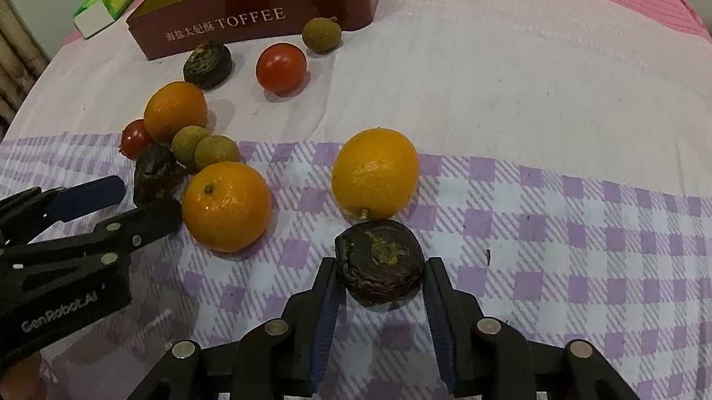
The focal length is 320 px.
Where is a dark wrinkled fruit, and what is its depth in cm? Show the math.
Pixel: (381, 260)
Endpoints: (337, 268), (423, 255)
Apparent size = √((423 - 337)² + (268 - 255)²) = 87 px
True size ≈ 3.2 cm
Distance from the camera = focal length · true size / apparent size = 320 · 3.2 / 87 = 11.8 cm
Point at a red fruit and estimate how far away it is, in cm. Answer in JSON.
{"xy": [281, 64], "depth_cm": 16.5}
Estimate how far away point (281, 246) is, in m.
0.14
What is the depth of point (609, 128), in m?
0.16
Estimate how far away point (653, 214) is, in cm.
12.9
